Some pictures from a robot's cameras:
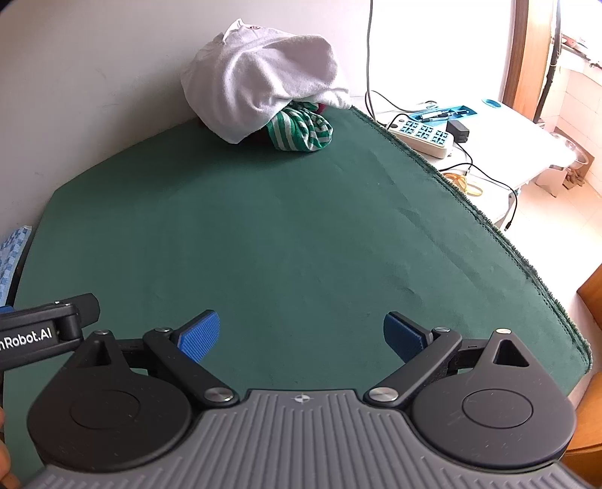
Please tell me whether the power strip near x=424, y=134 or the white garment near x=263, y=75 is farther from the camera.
power strip
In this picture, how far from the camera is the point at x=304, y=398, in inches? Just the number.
2.3
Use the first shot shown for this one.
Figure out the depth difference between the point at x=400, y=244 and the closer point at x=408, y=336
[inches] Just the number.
7.2
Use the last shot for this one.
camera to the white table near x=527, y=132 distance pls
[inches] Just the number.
25.8
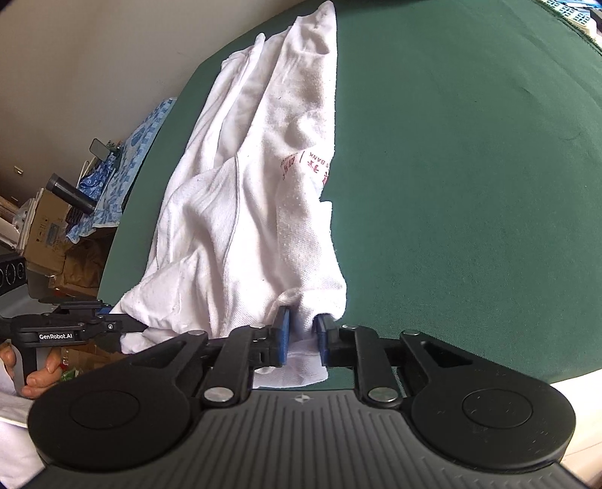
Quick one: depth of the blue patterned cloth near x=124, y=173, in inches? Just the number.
24.6
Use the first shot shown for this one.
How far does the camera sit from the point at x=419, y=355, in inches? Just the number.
3.0
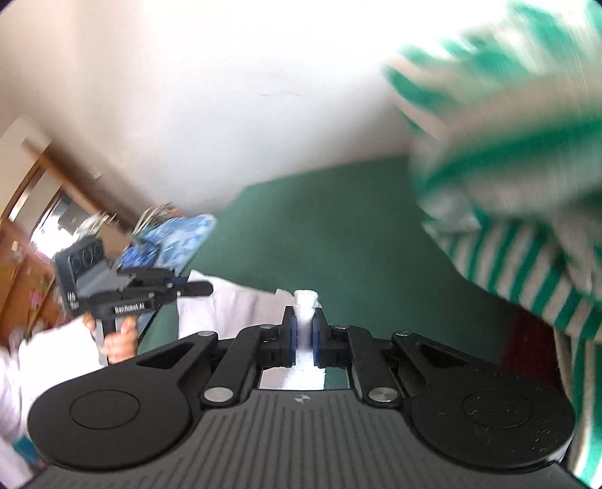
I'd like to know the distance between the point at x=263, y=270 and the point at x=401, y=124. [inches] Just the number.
9.6
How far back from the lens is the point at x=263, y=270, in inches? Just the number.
12.7
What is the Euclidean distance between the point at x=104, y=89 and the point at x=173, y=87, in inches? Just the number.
12.8
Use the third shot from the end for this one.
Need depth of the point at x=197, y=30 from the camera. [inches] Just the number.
17.8
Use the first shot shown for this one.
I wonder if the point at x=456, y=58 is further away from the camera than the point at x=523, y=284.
Yep.
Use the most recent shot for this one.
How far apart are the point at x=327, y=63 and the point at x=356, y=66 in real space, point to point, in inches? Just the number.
1.5
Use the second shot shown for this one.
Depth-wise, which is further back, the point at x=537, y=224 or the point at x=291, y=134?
point at x=291, y=134
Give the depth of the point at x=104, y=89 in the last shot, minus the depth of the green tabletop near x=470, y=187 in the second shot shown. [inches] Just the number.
15.5
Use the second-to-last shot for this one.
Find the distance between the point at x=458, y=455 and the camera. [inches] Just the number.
1.3
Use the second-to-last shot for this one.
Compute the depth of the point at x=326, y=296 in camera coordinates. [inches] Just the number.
5.4
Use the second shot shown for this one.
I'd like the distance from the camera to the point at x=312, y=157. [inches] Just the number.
7.9
